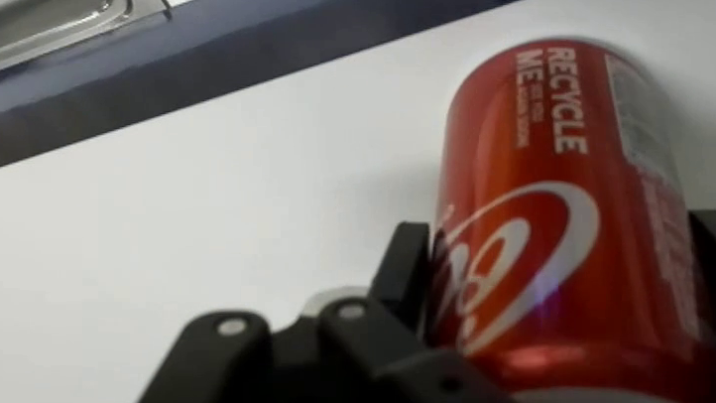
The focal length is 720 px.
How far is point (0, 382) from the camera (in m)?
0.30
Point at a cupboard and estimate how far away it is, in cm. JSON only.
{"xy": [217, 209], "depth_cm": 22.6}
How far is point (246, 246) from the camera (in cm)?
23.6
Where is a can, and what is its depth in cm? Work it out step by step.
Position in the image: (538, 154)
Opposite edges: (437, 217), (689, 224)
Span in the image = sqrt((689 - 437)**2 + (224 - 217)**2) = 252 px
Real span ~ 5.2 cm
Distance from the camera = focal length * real span / span in the image = 720 * 5.2 / 252 = 14.9 cm
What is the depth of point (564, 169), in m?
0.14
